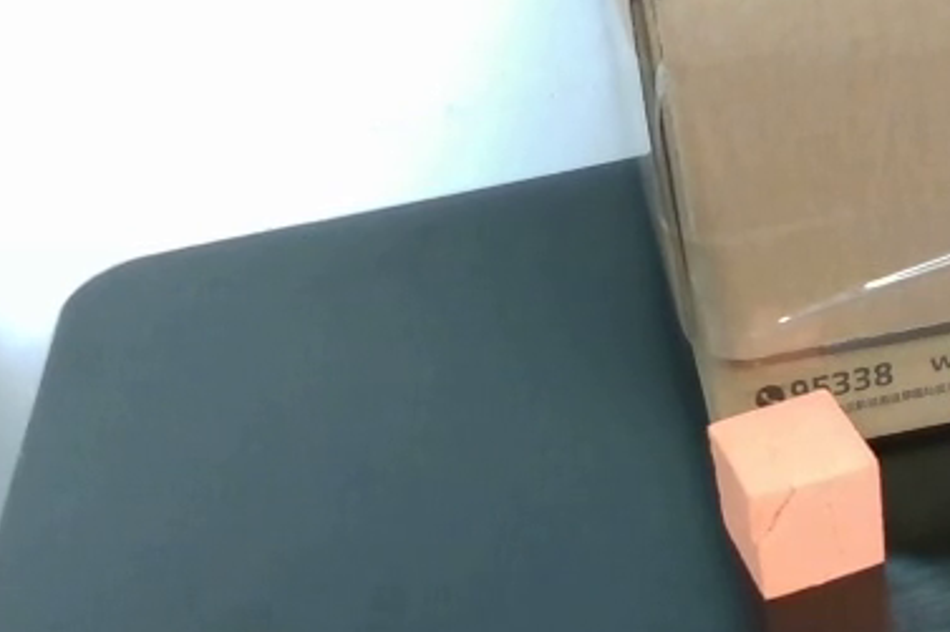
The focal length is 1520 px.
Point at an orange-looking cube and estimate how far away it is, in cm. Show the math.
Location: (800, 477)
Edge pixels: (774, 407), (829, 579)
Size in pixels = sqrt((829 - 774)^2 + (579 - 407)^2) = 181 px
Actual size ≈ 4.9 cm
Depth = focal length * actual size / size in pixels = 1520 * 4.9 / 181 = 41.1 cm
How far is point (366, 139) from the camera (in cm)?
63.9
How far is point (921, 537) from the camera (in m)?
0.417
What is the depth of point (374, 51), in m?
0.617
